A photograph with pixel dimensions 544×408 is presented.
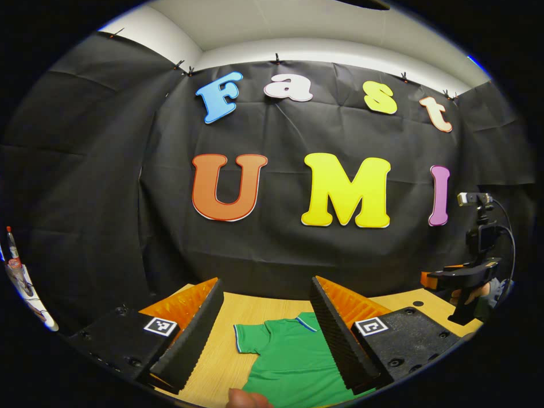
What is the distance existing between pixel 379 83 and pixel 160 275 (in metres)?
1.709

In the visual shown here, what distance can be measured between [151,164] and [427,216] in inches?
49.89

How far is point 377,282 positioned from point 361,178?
47.9cm

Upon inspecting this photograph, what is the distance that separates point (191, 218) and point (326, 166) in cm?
59.1

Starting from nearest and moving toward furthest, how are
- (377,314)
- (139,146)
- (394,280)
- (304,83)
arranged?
(377,314) → (394,280) → (139,146) → (304,83)

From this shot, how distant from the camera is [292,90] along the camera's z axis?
778mm

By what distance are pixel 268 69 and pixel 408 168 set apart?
0.979 metres

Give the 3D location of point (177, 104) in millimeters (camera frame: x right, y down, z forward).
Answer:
(-529, -635, 785)

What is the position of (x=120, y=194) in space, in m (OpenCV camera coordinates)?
(-0.655, -0.051, 0.592)

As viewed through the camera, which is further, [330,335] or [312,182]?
[312,182]

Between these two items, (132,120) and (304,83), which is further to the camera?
(304,83)

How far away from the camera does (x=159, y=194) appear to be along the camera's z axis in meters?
0.697

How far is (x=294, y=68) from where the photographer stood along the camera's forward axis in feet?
2.645

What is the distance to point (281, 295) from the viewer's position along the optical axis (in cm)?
63.3

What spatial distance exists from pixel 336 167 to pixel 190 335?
720 millimetres

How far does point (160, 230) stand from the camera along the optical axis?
69.4 cm

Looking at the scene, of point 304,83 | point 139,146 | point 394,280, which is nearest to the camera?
point 394,280

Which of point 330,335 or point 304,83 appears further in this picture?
point 304,83

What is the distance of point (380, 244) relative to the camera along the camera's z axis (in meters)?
0.593

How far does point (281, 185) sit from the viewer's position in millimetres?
694

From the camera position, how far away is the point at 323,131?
28.31 inches

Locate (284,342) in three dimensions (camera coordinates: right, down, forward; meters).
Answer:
(0.033, 0.400, 0.337)

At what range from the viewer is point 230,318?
0.450 metres
